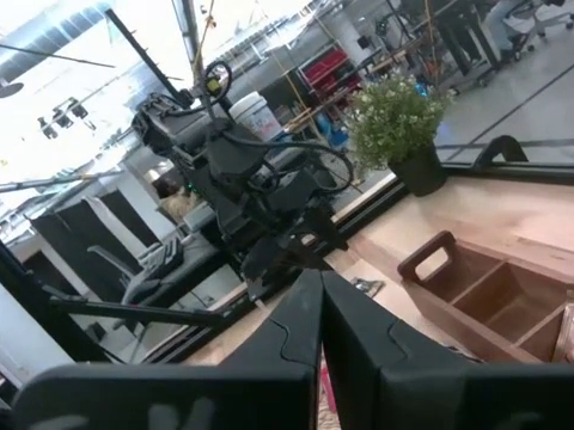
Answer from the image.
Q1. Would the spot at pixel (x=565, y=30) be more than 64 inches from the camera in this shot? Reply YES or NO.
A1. YES.

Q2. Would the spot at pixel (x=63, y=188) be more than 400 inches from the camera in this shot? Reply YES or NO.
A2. NO.

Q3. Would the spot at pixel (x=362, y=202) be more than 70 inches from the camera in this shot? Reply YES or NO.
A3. NO.

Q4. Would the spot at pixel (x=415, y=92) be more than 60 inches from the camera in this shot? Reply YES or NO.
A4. NO.

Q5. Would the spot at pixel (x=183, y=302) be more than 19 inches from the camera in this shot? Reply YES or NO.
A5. YES.

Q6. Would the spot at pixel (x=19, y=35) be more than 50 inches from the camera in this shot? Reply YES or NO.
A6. YES.

